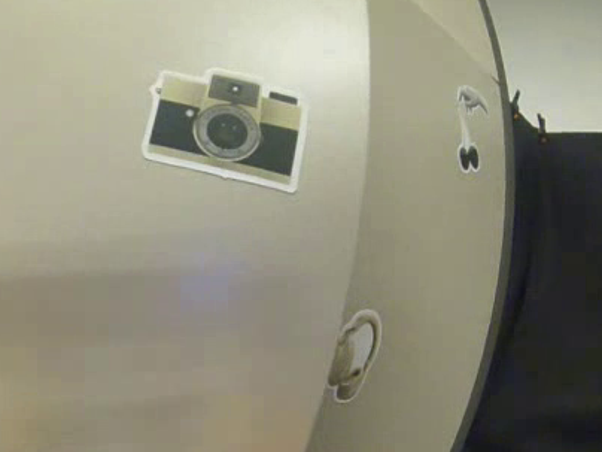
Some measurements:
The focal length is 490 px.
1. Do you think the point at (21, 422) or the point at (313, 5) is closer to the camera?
The point at (21, 422).
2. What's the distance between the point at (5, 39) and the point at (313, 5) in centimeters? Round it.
12 centimetres.
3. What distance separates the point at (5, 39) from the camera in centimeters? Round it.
13 centimetres.
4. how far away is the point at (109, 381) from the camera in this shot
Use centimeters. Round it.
13 centimetres.
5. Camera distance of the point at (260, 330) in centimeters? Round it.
15 centimetres.
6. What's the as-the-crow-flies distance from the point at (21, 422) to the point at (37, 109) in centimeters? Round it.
11 centimetres.
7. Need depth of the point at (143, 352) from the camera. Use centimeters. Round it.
13 centimetres.
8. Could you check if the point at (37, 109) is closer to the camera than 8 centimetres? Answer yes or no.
No.
